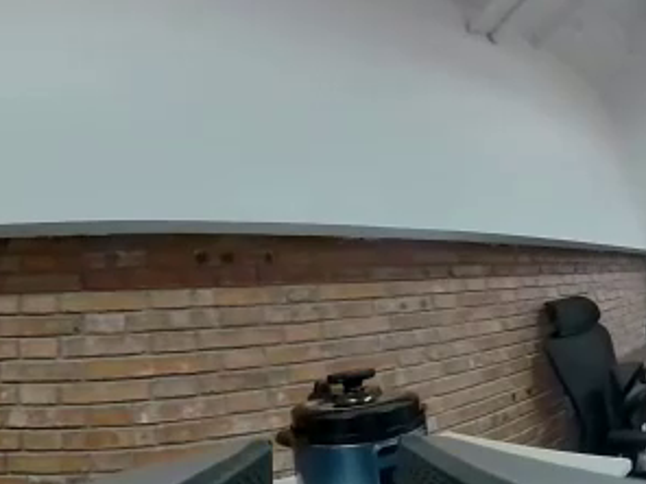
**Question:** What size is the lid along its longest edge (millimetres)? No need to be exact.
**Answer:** 210 millimetres

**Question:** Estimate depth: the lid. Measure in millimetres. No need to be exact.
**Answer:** 490 millimetres

